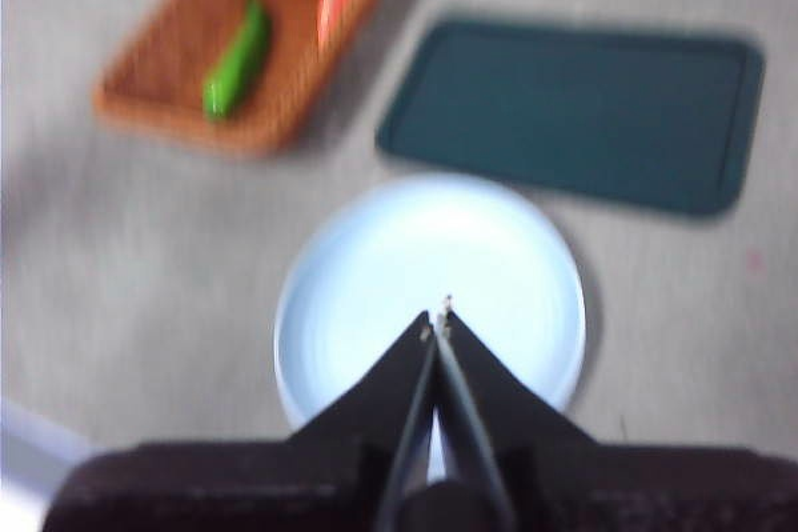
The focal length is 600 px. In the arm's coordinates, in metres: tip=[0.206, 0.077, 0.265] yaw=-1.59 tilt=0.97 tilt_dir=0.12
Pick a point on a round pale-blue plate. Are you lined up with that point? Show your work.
Round pale-blue plate: pixel (347, 294)
Where the gripper would land, going straight down: (526, 518)
Gap right in the image ≈ -0.115 m
Gap up in the image ≈ 0.142 m
Image right, in the arm's axes = (cos(yaw), sin(yaw)) = (cos(-1.59), sin(-1.59)) = (-0.019, -1.000)
Image up, in the arm's axes = (-sin(yaw), cos(yaw)) = (1.000, -0.019)
Move = gap right · image right + gap up · image up = -0.115 · (-0.019, -1.000) + 0.142 · (1.000, -0.019) = (0.144, 0.112) m
New position = tip + move = (0.206, 0.077) + (0.144, 0.112) = (0.350, 0.189) m
Distance to move = √(0.144² + 0.112²) = 0.182 m
Lined up (within 0.02 m)? 0.182 ≥ 0.02, so no
